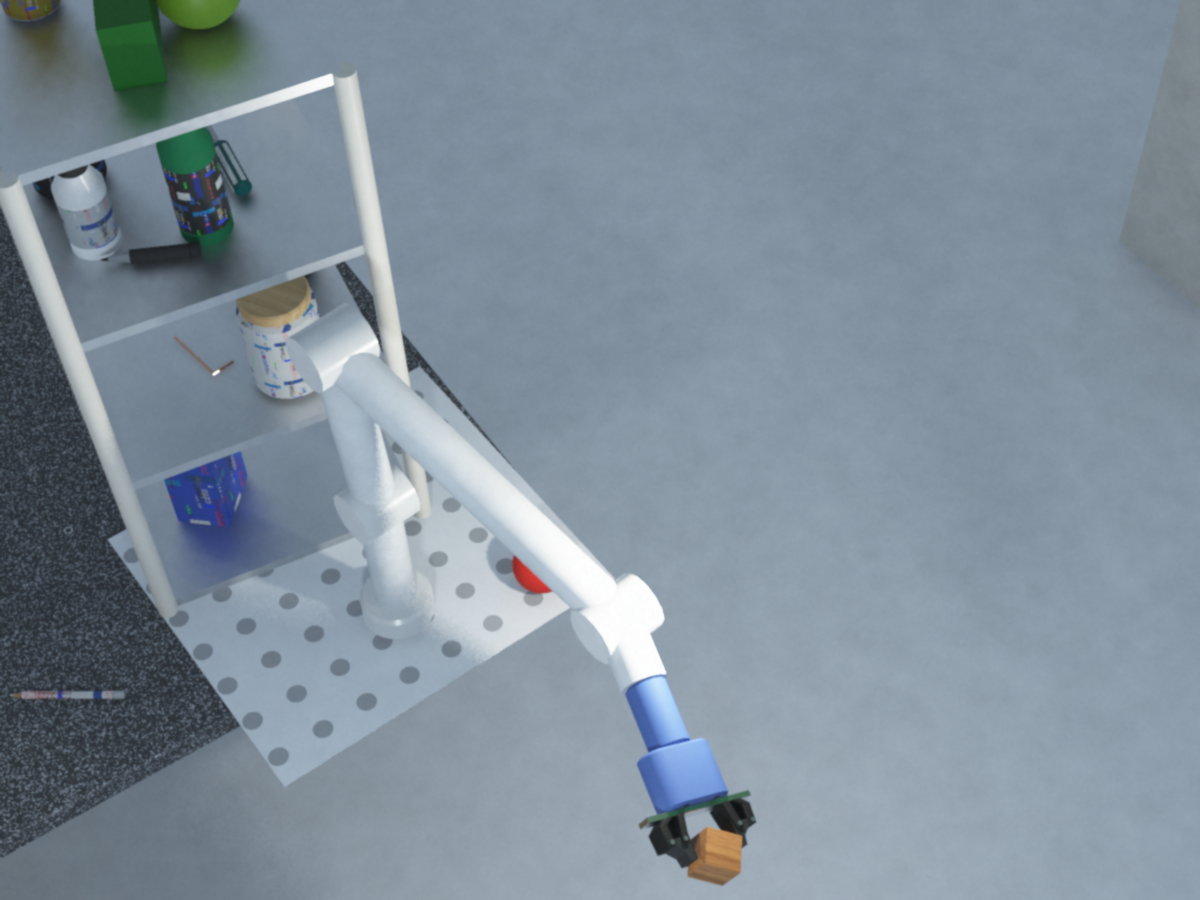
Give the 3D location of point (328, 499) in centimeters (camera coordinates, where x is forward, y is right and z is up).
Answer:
(218.0, -31.4, -5.7)

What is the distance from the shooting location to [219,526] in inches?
85.07

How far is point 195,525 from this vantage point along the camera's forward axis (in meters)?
2.163

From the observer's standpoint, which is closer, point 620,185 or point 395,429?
point 395,429

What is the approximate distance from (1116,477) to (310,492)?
4.607 feet

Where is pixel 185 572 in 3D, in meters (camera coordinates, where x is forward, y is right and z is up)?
(2.122, -0.466, -0.138)

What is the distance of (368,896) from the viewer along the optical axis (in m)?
2.582

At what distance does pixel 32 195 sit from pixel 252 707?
1.908ft

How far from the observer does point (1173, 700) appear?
2.732m

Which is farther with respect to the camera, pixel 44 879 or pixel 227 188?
pixel 44 879

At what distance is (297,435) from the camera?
2.241 m

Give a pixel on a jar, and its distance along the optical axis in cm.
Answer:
[270,332], 190.9 cm

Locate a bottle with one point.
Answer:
[87,213]

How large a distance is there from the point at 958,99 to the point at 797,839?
1.578 metres

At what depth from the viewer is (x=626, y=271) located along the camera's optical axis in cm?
330.5

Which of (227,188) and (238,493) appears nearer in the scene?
(227,188)

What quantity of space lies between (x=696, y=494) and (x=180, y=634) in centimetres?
110.7

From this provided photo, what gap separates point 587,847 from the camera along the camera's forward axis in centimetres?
261.7

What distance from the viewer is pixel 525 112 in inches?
140.68
